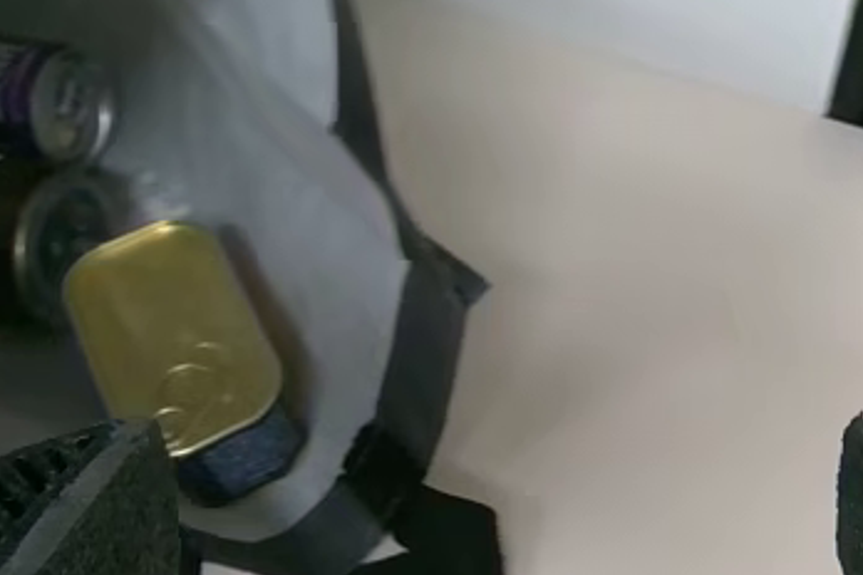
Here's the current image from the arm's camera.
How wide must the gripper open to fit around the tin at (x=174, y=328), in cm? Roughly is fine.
Probably around 6 cm.
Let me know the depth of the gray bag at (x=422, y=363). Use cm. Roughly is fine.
33 cm or so.
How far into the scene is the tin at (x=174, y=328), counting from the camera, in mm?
About 343 mm from the camera.
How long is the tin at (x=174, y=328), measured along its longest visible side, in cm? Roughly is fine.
Roughly 11 cm at its longest.
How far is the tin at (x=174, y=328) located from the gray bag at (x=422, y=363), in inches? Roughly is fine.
Just about 4 in.
